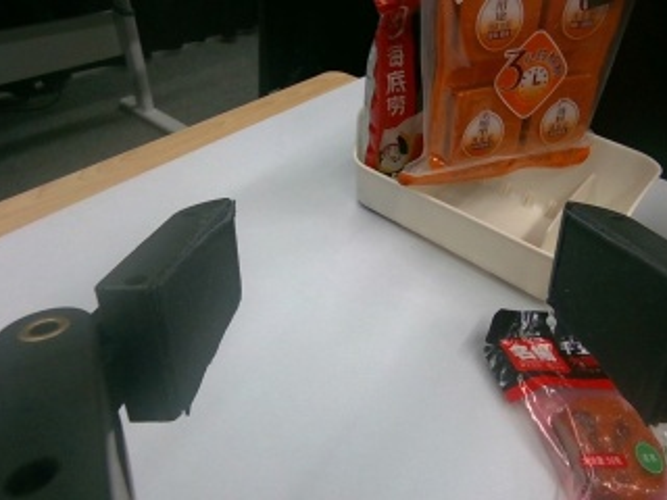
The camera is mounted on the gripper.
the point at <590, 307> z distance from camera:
3.5in
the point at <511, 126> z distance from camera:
13.2in
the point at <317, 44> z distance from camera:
61.7in
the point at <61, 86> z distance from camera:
80.0in
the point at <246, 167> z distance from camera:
19.0in
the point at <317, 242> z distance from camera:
15.7in
